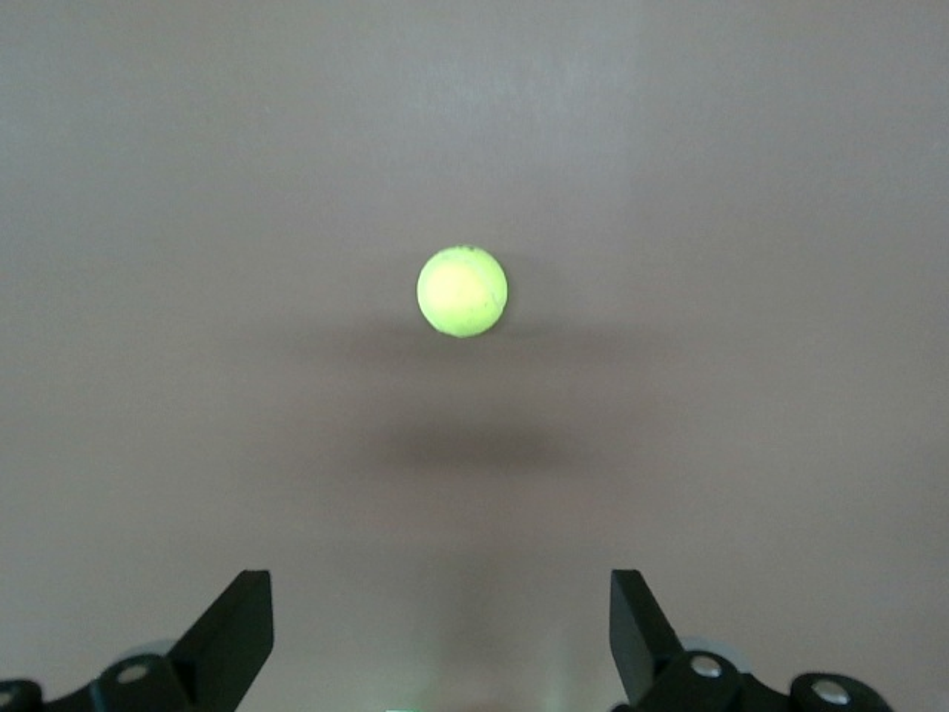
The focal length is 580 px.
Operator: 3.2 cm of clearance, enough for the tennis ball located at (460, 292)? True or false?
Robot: False
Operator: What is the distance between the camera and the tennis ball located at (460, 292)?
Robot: 39.8 cm
